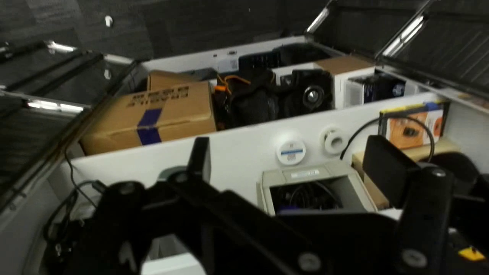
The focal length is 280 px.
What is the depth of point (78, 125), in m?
0.700
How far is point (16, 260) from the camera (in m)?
0.475
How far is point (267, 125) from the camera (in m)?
0.618
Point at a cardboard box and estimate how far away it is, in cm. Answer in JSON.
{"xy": [153, 117], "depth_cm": 75.0}
